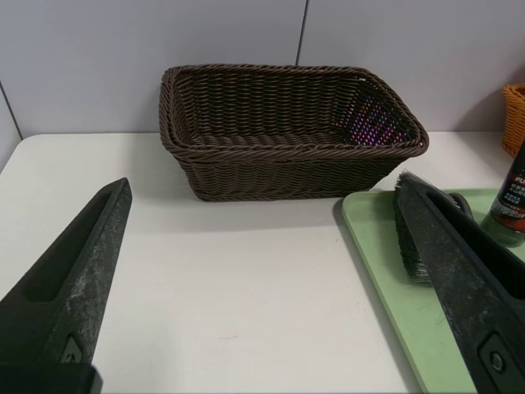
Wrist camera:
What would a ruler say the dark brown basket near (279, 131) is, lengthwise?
294 mm

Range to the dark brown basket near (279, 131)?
549 mm

